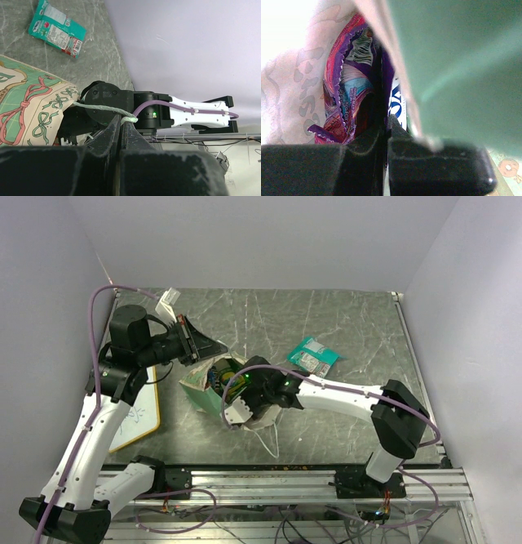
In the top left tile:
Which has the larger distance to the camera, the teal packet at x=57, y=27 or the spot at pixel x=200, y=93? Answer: the spot at pixel x=200, y=93
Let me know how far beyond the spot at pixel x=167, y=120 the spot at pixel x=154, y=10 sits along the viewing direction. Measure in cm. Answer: about 42.4 centimetres
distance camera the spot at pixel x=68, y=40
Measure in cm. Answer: about 49.1 centimetres
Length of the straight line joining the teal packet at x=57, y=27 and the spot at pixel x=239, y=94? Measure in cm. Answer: about 78.1 centimetres
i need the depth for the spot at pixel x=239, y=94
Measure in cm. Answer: about 71.8 centimetres
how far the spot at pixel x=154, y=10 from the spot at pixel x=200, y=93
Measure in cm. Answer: about 45.3 centimetres
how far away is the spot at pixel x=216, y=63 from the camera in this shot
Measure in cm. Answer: about 70.5 centimetres
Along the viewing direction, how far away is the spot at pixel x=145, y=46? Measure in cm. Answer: about 81.0 centimetres
